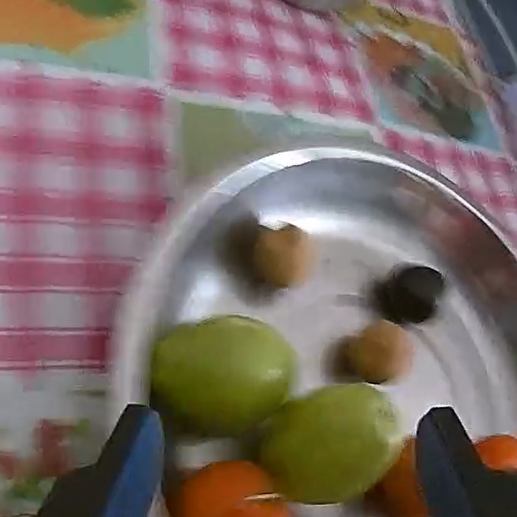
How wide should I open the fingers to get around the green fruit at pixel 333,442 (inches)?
about 1.8 inches
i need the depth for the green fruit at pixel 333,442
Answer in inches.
about 6.8 inches
